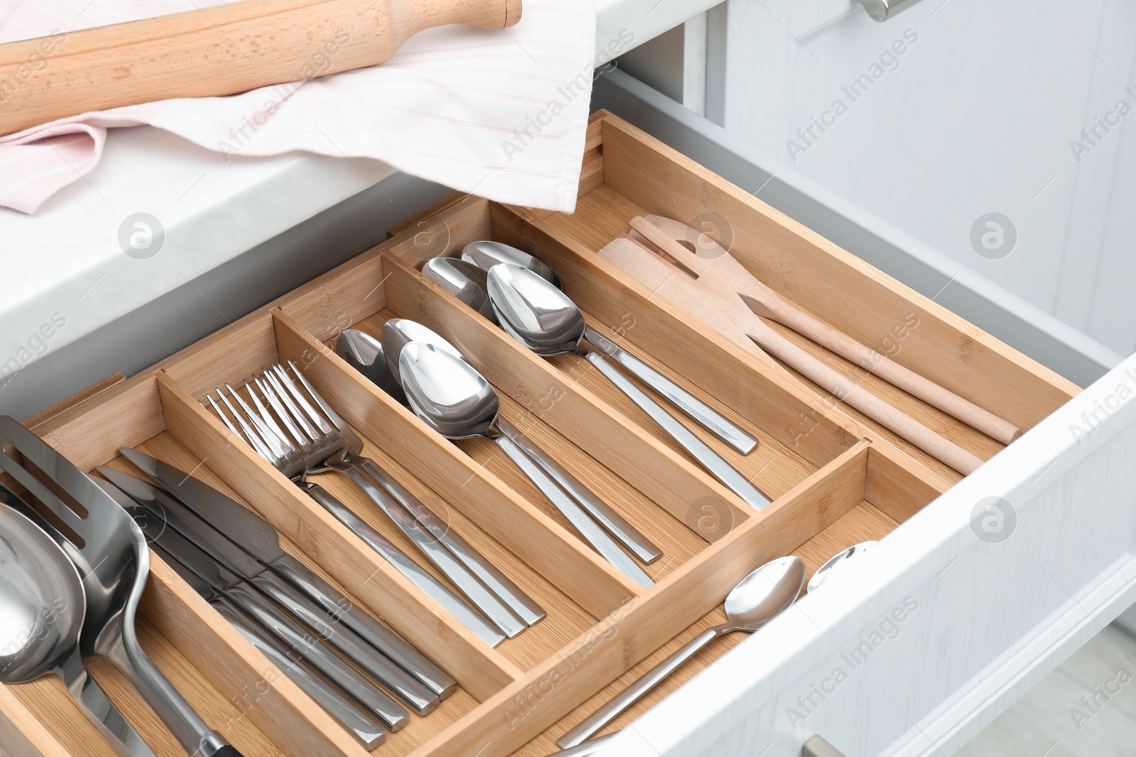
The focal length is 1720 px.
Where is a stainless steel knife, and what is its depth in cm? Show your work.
Position in the image: (272, 589)
Endpoints: (101, 470), (435, 709)
Span in pixels = sqrt((435 - 101)**2 + (709 - 470)**2) = 411 px
Real span ~ 19.2 cm
Depth = focal length * real span / span in pixels = 1720 * 19.2 / 411 = 80.4 cm
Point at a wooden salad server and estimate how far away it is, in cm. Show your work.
Position in the image: (832, 335)
Endpoints: (634, 223), (1012, 440)
Span in pixels = sqrt((1012 - 634)**2 + (440 - 223)**2) = 436 px
Real span ~ 22.5 cm
Depth = focal length * real span / span in pixels = 1720 * 22.5 / 436 = 88.8 cm
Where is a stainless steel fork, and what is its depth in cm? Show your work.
Position in the image: (395, 501)
Endpoints: (227, 386), (525, 624)
Span in pixels = sqrt((525 - 227)**2 + (624 - 386)**2) = 381 px
Real span ~ 19.0 cm
Depth = focal length * real span / span in pixels = 1720 * 19.0 / 381 = 85.8 cm
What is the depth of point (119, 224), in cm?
74.6
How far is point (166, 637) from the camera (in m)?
0.791
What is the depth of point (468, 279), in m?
0.923
